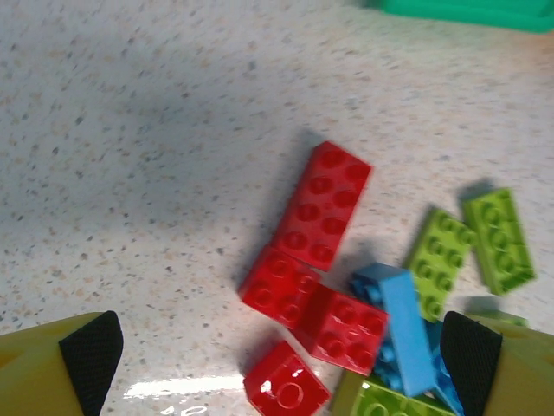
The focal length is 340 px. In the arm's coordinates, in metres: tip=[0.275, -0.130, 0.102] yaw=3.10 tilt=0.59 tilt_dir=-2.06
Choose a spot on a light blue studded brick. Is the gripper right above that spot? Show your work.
Light blue studded brick: at (385, 286)
Spot straight below the gripper: (234, 279)
Offset right in the image ≈ 0.072 m
Offset up in the image ≈ -0.001 m
Image right, in the arm's axes = (cos(yaw), sin(yaw)) = (cos(3.10), sin(3.10)) = (-0.999, 0.042)
Image up, in the arm's axes = (-sin(yaw), cos(yaw)) = (-0.042, -0.999)
Move = offset right × image right + offset up × image up = 0.072 × (-0.999, 0.042) + (-0.001) × (-0.042, -0.999) = (-0.072, 0.004) m
Target = tip + move = (0.275, -0.130) + (-0.072, 0.004) = (0.203, -0.126) m
Length of the move = √((-0.072)² + 0.004²) = 0.072 m
Lined up (within 0.02 m)? 0.072 ≥ 0.02, so no
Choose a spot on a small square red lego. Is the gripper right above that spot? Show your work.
Small square red lego: at (281, 386)
Spot straight below the gripper: (234, 279)
Offset right in the image ≈ 0.021 m
Offset up in the image ≈ -0.050 m
Image right, in the arm's axes = (cos(yaw), sin(yaw)) = (cos(3.10), sin(3.10)) = (-0.999, 0.042)
Image up, in the arm's axes = (-sin(yaw), cos(yaw)) = (-0.042, -0.999)
Move = offset right × image right + offset up × image up = 0.021 × (-0.999, 0.042) + (-0.050) × (-0.042, -0.999) = (-0.019, 0.051) m
Target = tip + move = (0.275, -0.130) + (-0.019, 0.051) = (0.256, -0.079) m
Length of the move = √((-0.019)² + 0.051²) = 0.054 m
Lined up (within 0.02 m)? 0.054 ≥ 0.02, so no
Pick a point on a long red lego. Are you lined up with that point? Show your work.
Long red lego: at (322, 204)
Spot straight below the gripper: (234, 279)
Offset right in the image ≈ 0.043 m
Offset up in the image ≈ 0.041 m
Image right, in the arm's axes = (cos(yaw), sin(yaw)) = (cos(3.10), sin(3.10)) = (-0.999, 0.042)
Image up, in the arm's axes = (-sin(yaw), cos(yaw)) = (-0.042, -0.999)
Move = offset right × image right + offset up × image up = 0.043 × (-0.999, 0.042) + 0.041 × (-0.042, -0.999) = (-0.045, -0.039) m
Target = tip + move = (0.275, -0.130) + (-0.045, -0.039) = (0.230, -0.169) m
Length of the move = √((-0.045)² + (-0.039)²) = 0.060 m
Lined up (within 0.02 m)? 0.060 ≥ 0.02, so no
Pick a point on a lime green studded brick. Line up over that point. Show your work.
Lime green studded brick: at (491, 216)
Spot straight below the gripper: (234, 279)
Offset right in the image ≈ 0.167 m
Offset up in the image ≈ 0.036 m
Image right, in the arm's axes = (cos(yaw), sin(yaw)) = (cos(3.10), sin(3.10)) = (-0.999, 0.042)
Image up, in the arm's axes = (-sin(yaw), cos(yaw)) = (-0.042, -0.999)
Move = offset right × image right + offset up × image up = 0.167 × (-0.999, 0.042) + 0.036 × (-0.042, -0.999) = (-0.168, -0.029) m
Target = tip + move = (0.275, -0.130) + (-0.168, -0.029) = (0.107, -0.159) m
Length of the move = √((-0.168)² + (-0.029)²) = 0.170 m
Lined up to begin with (within 0.02 m)? 0.170 ≥ 0.02, so no
